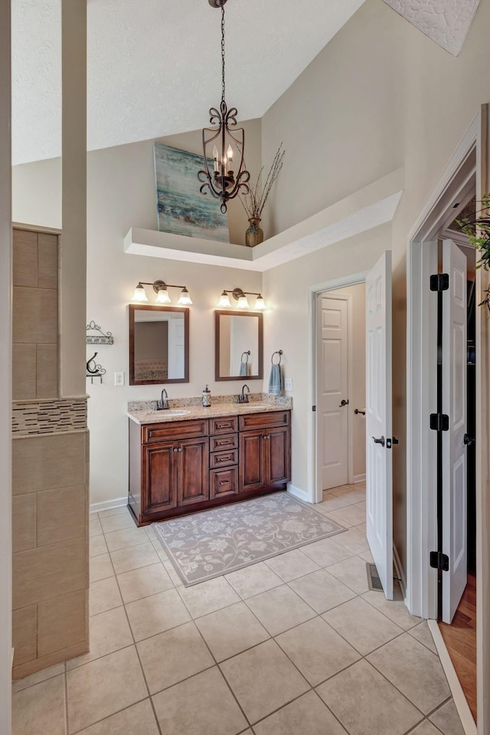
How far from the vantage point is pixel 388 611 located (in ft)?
6.47

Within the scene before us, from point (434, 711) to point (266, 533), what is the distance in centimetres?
156

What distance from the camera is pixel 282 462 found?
12.3 ft

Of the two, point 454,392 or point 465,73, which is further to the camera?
point 454,392

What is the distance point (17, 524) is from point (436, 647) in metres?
2.08

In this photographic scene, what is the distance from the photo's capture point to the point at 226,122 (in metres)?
2.08

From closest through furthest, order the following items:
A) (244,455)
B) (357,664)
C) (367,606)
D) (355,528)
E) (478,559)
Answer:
(478,559) < (357,664) < (367,606) < (355,528) < (244,455)

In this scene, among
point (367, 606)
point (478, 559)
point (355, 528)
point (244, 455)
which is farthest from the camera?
point (244, 455)

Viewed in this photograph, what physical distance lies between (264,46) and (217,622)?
4.08 metres

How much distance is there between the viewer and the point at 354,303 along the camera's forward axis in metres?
4.07

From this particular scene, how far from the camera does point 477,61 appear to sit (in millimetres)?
1099

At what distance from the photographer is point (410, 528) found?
76.8 inches

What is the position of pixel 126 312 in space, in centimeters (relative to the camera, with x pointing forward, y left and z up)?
(346, 118, 55)

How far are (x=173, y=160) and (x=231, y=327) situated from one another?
185cm

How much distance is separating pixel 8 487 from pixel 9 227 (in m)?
0.54

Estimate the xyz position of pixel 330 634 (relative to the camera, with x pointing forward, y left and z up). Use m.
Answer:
(1.81, -0.44, -1.39)

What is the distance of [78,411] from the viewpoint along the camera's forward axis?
5.53 feet

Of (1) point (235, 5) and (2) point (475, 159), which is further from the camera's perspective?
(1) point (235, 5)

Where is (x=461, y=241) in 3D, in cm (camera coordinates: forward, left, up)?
(203, -126, 73)

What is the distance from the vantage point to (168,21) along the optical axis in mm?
2082

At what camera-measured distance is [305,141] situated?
3.42 meters

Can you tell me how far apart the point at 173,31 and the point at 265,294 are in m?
2.52

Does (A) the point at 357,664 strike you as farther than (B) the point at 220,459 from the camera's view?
No
